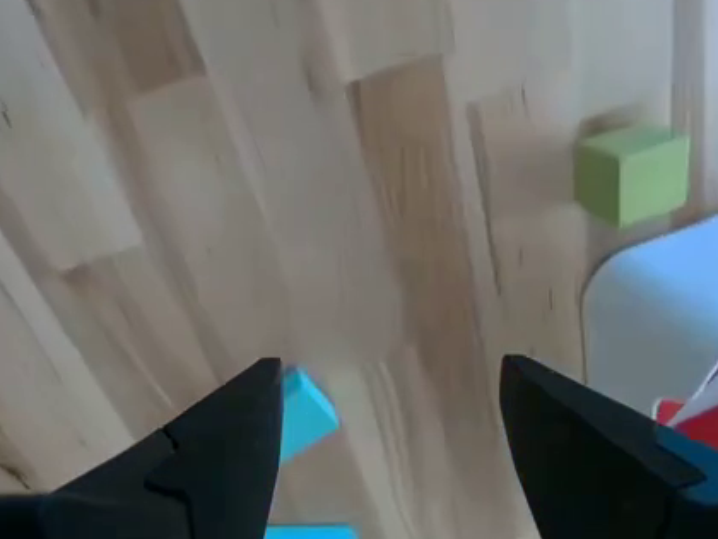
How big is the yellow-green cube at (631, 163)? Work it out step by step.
Physical span ≈ 4.4 cm
Endpoints: (631, 125), (631, 225)
Span in pixels = 225 - 125 = 100 px
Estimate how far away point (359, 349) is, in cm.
26.5
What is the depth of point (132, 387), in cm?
24.4
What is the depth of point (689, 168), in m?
0.26
